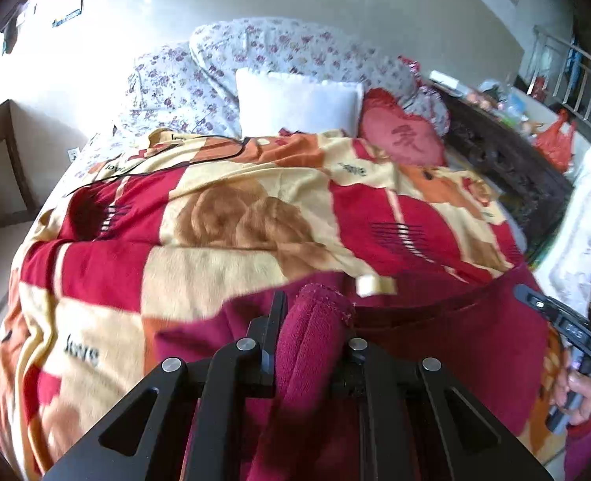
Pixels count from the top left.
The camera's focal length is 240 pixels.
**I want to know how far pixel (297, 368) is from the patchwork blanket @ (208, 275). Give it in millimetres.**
Approx. 173 millimetres.

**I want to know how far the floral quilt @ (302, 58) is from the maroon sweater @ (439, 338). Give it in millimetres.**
Approx. 820 millimetres.

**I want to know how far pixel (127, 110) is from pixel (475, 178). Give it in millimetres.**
Approx. 1213 millimetres.

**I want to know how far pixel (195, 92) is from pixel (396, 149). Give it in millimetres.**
Approx. 666 millimetres.

